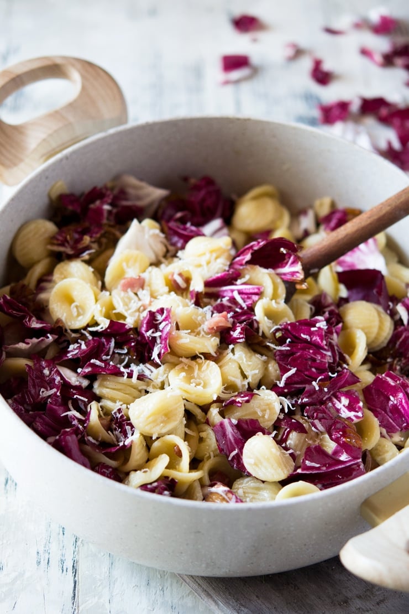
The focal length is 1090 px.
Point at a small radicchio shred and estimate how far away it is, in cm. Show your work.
Position in the image: (326, 468)
Edges: (290, 474), (364, 470)
Span in the image = √((364 − 290)² + (474 − 470)²) = 74 px
True span ≈ 3.0 cm
Depth = focal length × true span / span in the image = 1090 × 3.0 / 74 = 44.2 cm
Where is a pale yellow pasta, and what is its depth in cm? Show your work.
Position in the image: (257, 408)
Edges: (224, 414), (280, 405)
Span in the image = √((280 − 224)² + (414 − 405)²) = 57 px
True span ≈ 2.4 cm
Depth = focal length × true span / span in the image = 1090 × 2.4 / 57 = 45.9 cm
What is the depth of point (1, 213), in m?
0.51
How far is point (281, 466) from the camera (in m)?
0.45
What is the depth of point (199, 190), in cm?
58.6
